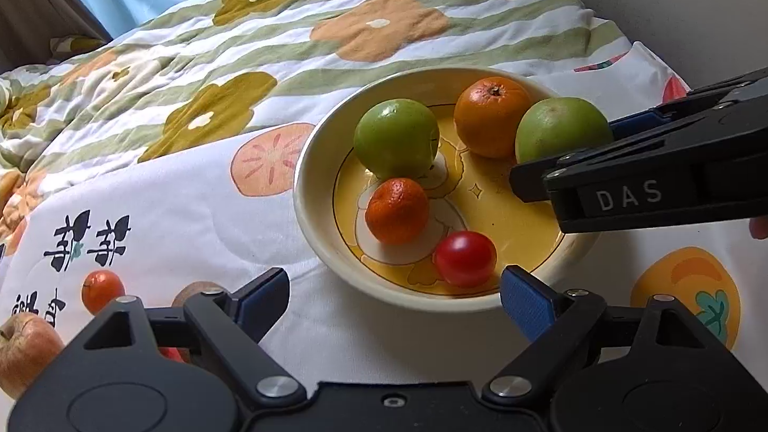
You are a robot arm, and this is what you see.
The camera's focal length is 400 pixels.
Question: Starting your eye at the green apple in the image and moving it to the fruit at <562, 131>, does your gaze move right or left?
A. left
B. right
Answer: B.

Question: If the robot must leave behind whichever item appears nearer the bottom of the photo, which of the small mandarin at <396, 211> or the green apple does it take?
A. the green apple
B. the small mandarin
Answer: A.

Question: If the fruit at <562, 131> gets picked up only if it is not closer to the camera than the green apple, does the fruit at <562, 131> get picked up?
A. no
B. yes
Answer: A.

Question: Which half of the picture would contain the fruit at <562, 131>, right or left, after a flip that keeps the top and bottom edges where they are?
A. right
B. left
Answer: B.

